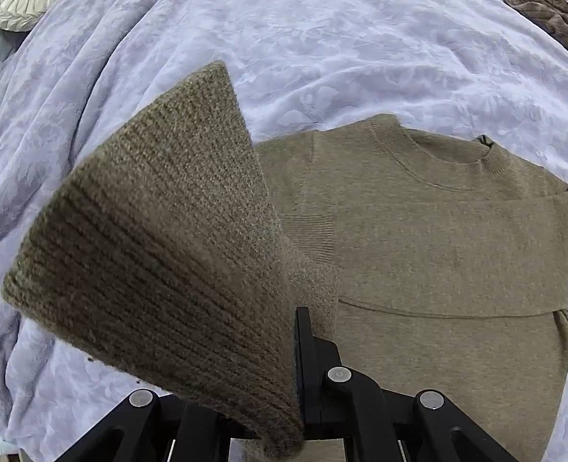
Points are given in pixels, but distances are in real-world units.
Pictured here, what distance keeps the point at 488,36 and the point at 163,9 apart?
1.927 feet

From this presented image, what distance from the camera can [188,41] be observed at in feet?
1.220

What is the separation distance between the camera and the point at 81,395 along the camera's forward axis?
27.8 cm

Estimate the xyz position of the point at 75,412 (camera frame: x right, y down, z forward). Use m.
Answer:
(-0.292, 0.248, 0.273)

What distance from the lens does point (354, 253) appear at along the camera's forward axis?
11.11 inches

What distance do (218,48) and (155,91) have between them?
115 mm

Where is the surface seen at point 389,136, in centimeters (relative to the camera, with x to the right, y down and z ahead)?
(11.2, -10.1, 29.0)

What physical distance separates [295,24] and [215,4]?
0.560ft

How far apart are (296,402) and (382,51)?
0.412 meters

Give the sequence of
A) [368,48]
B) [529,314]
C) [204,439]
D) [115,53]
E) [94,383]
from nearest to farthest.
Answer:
1. [204,439]
2. [529,314]
3. [94,383]
4. [368,48]
5. [115,53]

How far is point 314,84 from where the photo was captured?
1.087 feet

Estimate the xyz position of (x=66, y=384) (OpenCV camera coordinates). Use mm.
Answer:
(-303, 209, 283)

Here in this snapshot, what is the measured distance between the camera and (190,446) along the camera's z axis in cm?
4.7

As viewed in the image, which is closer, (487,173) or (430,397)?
(430,397)

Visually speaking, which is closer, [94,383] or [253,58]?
[94,383]

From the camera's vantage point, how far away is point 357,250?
282 mm

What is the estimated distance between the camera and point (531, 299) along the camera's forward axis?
0.241 meters

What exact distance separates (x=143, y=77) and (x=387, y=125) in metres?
0.376

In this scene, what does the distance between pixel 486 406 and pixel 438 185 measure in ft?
0.822

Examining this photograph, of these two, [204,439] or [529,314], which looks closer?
[204,439]

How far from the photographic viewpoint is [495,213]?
10.48 inches

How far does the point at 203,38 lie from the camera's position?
1.224 ft

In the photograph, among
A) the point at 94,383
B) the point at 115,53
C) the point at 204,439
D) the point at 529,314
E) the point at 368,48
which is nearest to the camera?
the point at 204,439
